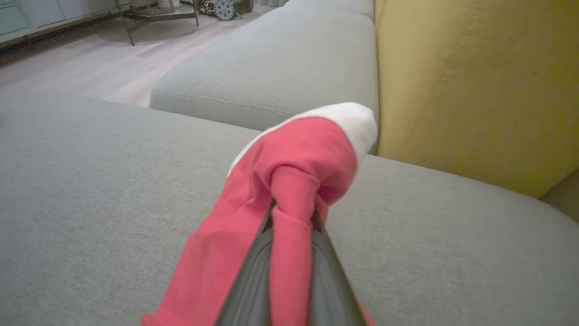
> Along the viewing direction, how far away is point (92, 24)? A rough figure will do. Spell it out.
two hundred ten centimetres
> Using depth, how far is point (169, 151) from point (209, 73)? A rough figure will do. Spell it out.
thirty-two centimetres
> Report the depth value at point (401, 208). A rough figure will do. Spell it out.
twenty-five centimetres
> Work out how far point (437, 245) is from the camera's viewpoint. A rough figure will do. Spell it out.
twenty-two centimetres
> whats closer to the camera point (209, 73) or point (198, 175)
point (198, 175)
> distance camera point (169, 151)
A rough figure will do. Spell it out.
twenty-nine centimetres
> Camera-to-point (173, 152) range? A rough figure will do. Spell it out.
twenty-nine centimetres
